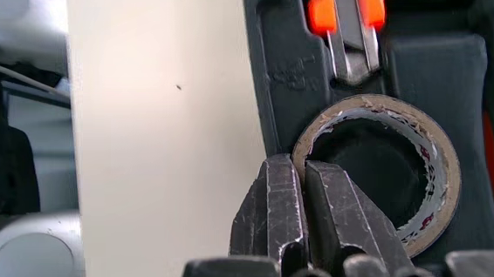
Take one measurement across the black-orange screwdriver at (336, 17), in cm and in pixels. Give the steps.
True size ≈ 2.6 cm
Endpoints: (308, 20), (385, 12)
Size in the image = sqrt((385 - 308)^2 + (20 - 12)^2) = 77 px
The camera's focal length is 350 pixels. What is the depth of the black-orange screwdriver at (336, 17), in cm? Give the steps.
Distance = focal length * true size / size in the image = 350 * 2.6 / 77 = 11.8 cm
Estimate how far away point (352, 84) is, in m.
0.117
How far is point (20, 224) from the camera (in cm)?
26.3
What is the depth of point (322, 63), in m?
0.116
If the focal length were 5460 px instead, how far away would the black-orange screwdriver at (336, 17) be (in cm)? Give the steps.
Distance = focal length * true size / size in the image = 5460 * 2.6 / 77 = 184.4 cm
